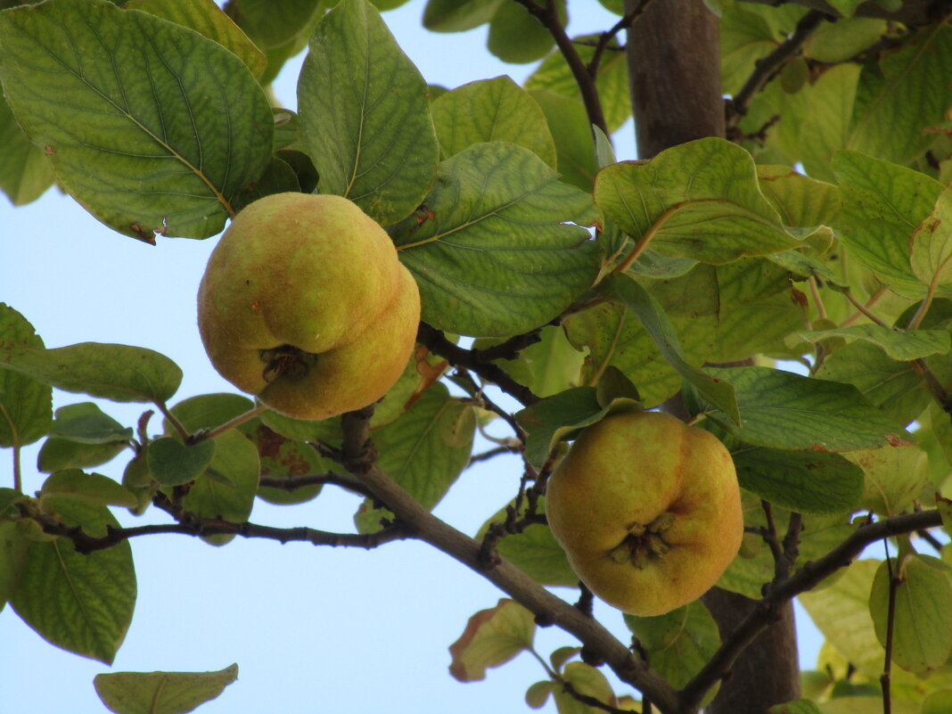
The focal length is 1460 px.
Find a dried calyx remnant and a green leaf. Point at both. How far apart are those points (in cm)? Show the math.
Dried calyx remnant: at (644, 542), depth ≈ 52.6 cm
Green leaf: at (498, 242), depth ≈ 52.0 cm
Difference in the image plane ≈ 12.0 cm
Depth difference = 52.6 − 52.0 = 0.6 cm
Straight-line distance = √(difference in the image plane² + depth difference²) = √(12.0² + 0.6²) = 12.0 cm
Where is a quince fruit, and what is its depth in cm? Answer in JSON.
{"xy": [308, 306], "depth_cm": 44.6}
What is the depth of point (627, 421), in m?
0.527
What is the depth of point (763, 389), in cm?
54.6
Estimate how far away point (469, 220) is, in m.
0.522
